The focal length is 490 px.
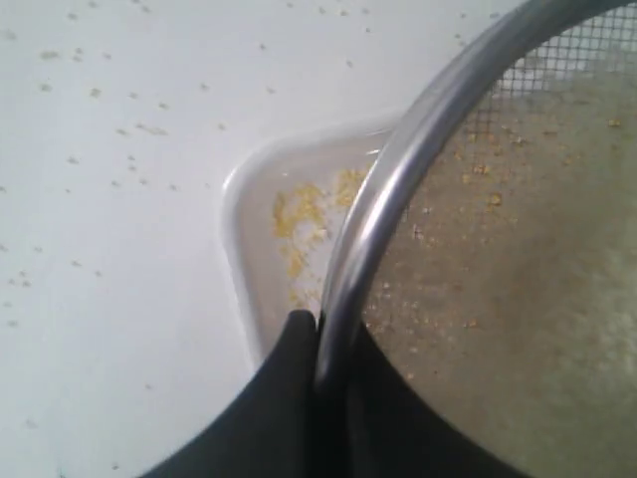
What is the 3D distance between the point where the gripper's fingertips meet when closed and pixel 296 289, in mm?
64

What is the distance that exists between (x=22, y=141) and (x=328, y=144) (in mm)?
103

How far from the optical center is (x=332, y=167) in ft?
0.581

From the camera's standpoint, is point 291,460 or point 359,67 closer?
point 291,460

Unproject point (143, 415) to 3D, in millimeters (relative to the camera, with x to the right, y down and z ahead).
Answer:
(-64, 74, 183)

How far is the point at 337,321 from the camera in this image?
0.289 feet

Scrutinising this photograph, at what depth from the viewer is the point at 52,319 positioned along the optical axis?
174 mm

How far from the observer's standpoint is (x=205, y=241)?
0.578ft

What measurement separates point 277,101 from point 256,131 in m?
0.013

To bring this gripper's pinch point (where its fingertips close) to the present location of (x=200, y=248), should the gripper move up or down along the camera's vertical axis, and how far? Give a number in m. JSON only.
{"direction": "up", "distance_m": 0.020}

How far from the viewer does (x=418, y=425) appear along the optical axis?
71mm

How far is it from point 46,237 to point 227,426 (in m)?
0.129

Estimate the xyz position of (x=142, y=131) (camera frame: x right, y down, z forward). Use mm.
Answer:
(-60, -29, 169)

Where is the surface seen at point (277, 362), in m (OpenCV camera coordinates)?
(-0.007, 0.027, 0.090)

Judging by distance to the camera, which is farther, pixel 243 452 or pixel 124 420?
pixel 124 420

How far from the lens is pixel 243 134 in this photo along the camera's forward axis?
172 mm

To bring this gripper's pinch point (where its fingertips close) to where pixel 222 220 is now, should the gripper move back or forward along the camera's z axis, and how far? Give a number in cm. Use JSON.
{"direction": "forward", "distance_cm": 5.5}

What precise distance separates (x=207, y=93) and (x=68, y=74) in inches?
1.77

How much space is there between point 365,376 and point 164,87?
12.6 cm

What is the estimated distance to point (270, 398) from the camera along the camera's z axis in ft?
0.258

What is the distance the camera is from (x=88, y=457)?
18.3 cm

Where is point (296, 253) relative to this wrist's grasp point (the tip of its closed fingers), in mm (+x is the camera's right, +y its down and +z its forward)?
(-10, -18, 61)

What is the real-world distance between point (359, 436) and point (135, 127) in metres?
0.136

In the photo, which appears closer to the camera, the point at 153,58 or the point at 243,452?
the point at 243,452

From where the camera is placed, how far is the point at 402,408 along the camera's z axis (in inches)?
2.99
